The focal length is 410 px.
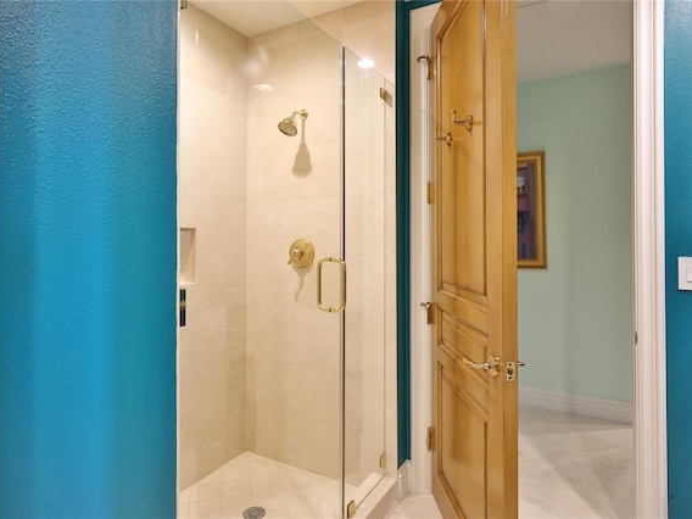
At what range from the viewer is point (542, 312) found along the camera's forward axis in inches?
131

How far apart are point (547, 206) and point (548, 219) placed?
105 millimetres

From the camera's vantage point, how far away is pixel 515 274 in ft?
4.42

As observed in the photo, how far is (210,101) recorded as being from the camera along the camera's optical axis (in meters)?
1.66

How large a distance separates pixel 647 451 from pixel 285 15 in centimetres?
226

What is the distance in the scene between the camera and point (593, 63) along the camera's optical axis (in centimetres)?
302

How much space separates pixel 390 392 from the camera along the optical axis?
6.61 feet

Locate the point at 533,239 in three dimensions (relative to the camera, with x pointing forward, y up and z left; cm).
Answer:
(332, 16, -148)

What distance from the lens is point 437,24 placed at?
6.28ft

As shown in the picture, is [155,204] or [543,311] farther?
[543,311]

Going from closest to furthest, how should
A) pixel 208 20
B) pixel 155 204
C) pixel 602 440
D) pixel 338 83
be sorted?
pixel 155 204 < pixel 208 20 < pixel 338 83 < pixel 602 440

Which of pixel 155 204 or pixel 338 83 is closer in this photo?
pixel 155 204

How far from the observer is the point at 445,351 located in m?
1.89

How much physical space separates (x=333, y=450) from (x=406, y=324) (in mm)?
691

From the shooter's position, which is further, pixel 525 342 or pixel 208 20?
pixel 525 342

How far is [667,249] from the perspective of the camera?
1.46 meters

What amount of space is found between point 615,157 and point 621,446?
197cm

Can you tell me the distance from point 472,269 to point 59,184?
132 cm

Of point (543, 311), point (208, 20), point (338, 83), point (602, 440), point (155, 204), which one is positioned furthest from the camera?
point (543, 311)

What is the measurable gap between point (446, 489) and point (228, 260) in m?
1.40

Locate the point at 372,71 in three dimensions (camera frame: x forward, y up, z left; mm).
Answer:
(2017, 914, -126)

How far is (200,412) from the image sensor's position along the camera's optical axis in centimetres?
166

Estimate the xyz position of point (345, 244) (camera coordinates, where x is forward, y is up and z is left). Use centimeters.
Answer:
(193, 7, 0)
